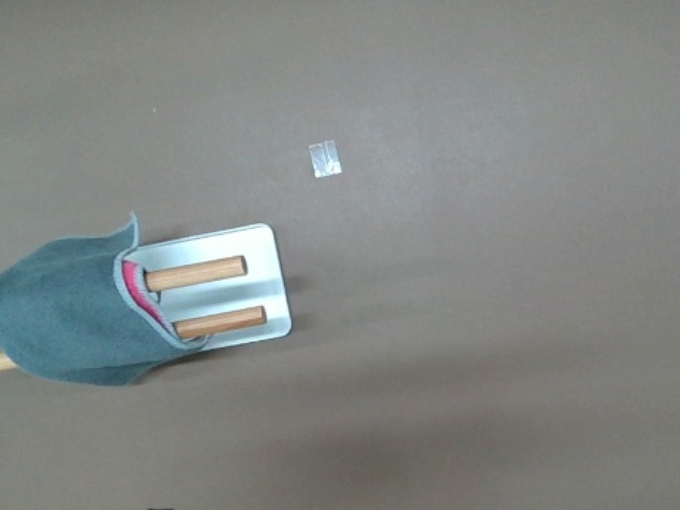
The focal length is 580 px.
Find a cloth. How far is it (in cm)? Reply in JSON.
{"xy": [62, 314], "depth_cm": 39.8}
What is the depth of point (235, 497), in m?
0.56
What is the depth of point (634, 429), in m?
0.55
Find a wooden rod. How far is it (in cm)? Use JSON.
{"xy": [243, 318], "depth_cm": 44.2}
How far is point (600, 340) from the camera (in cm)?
54.0
